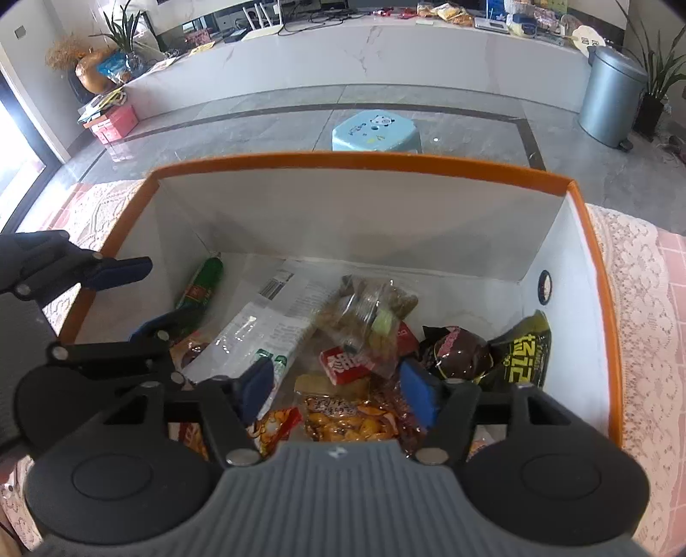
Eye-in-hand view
Find the distance between the grey tiled floor at (266, 112) and the camera.
1.243 meters
farther from camera: the long white marble ledge at (386, 59) or the light-blue stool at (376, 130)?
The long white marble ledge
Tell me whether the spot at pixel (415, 255) is closer to the camera than the spot at pixel (100, 456).
Nope
Estimate the true distance between the light-blue stool at (376, 130) and the grey tiled floor at (266, 112).
0.717 meters
